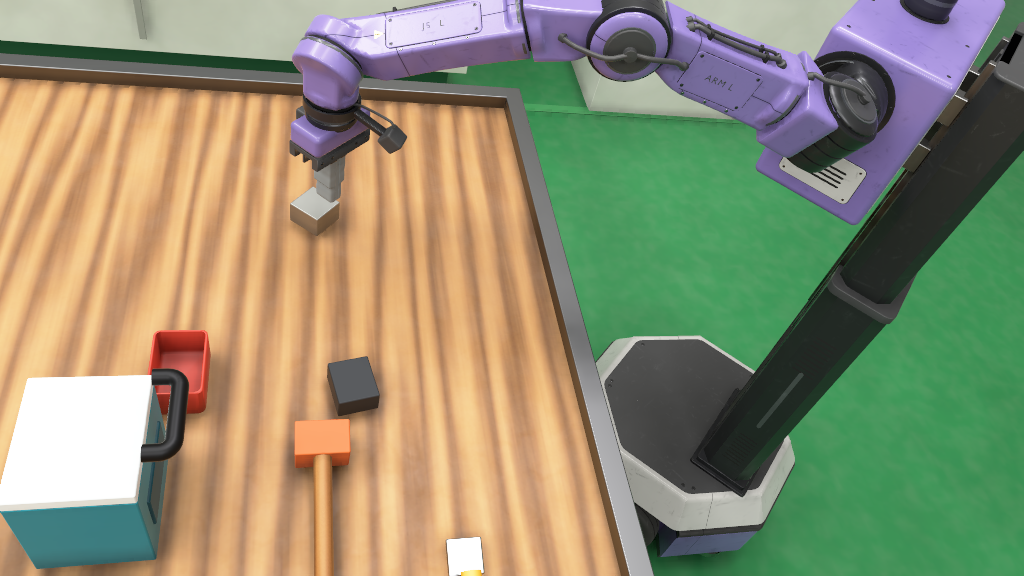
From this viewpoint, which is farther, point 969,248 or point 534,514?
point 969,248

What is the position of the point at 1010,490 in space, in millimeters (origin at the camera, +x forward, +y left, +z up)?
(2141, -1336, -543)

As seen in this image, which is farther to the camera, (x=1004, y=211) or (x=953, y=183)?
(x=1004, y=211)

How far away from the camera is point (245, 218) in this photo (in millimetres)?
1135

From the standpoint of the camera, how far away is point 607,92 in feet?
9.290

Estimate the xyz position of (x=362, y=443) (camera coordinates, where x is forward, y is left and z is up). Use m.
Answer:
(0.943, 0.177, -0.184)

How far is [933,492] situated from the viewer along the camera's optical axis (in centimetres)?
208.6

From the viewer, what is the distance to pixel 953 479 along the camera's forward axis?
2127mm

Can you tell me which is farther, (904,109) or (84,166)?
(84,166)

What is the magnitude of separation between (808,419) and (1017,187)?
5.562ft

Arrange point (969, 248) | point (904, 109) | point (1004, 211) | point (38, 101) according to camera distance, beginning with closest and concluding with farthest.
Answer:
point (904, 109) → point (38, 101) → point (969, 248) → point (1004, 211)

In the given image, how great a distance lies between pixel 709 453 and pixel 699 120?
1.650 m

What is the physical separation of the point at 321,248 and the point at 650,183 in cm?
175.0

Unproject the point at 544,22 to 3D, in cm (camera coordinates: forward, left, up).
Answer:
(86.1, -3.5, 28.6)

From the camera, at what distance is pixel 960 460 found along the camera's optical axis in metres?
2.174

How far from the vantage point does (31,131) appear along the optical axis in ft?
3.811

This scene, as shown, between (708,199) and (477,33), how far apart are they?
6.410 feet

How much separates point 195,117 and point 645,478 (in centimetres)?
110.3

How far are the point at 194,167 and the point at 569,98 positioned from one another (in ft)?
6.342

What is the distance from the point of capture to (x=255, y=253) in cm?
109.7

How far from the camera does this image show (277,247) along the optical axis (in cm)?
111.2

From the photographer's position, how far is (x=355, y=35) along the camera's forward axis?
35.23 inches

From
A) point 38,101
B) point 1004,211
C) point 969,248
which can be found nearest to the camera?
point 38,101
